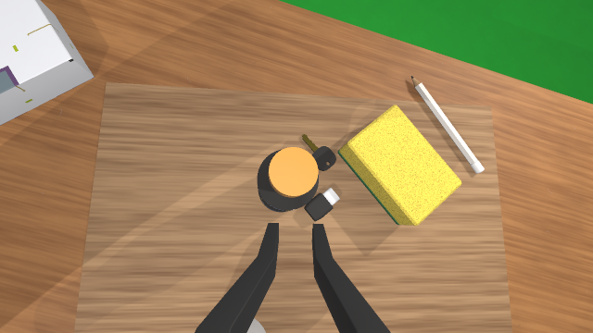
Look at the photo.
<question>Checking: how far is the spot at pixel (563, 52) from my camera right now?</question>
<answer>I'd estimate 50.9 inches.</answer>
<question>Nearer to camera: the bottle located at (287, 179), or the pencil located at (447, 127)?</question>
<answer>It's the bottle.</answer>
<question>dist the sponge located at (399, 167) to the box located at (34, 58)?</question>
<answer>I get 13.1 inches.</answer>
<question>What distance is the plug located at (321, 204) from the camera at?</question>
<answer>The camera is 11.5 inches from the plug located at (321, 204).</answer>
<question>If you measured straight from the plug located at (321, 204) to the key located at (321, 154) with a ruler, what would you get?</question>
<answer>approx 2.0 inches</answer>
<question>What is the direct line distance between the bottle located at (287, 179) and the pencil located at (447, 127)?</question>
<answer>Roughly 8.9 inches.</answer>
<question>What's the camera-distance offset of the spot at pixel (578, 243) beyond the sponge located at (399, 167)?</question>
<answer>The spot at pixel (578, 243) is farther by 2.1 inches.</answer>
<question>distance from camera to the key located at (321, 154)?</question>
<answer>Estimated at 12.2 inches.</answer>
